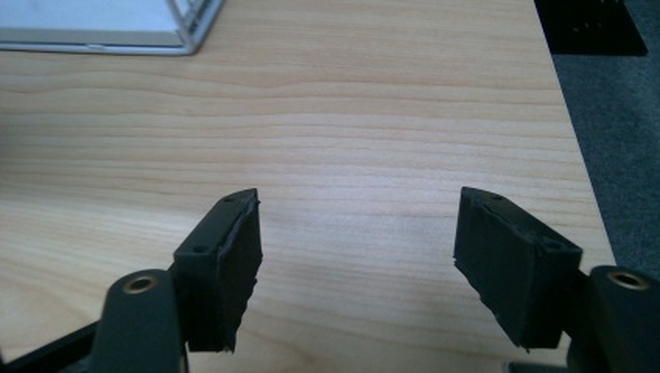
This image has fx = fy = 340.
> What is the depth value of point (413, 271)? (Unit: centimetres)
12.3 centimetres
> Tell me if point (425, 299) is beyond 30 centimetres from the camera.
no
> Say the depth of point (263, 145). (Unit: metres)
0.157 metres
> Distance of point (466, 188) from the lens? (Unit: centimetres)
9.5 centimetres
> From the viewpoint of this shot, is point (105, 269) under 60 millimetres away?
no
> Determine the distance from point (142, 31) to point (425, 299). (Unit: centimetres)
19.6 centimetres
